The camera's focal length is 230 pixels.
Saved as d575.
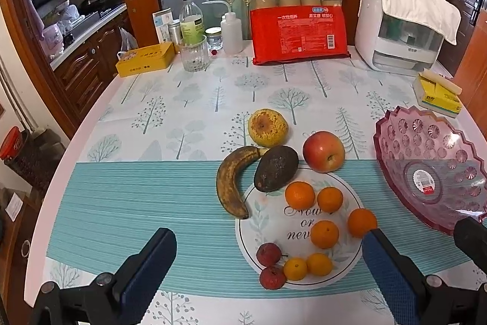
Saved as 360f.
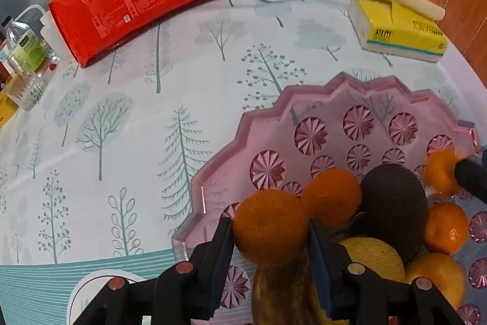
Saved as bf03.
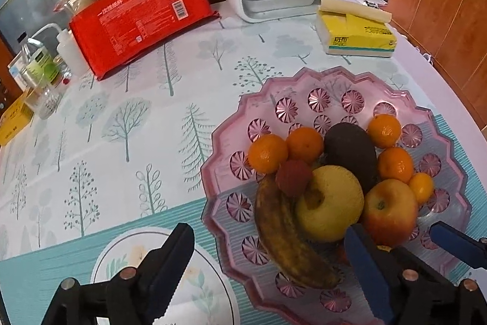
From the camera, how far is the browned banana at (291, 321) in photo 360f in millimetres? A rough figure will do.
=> 111
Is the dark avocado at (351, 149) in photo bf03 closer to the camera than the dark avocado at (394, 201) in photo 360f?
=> No.
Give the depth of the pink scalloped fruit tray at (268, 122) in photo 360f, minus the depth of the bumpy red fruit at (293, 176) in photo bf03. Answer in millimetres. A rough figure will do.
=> -38
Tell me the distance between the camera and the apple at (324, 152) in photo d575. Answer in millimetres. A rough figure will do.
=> 356
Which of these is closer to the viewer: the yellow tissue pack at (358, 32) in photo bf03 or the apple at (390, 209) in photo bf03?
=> apple
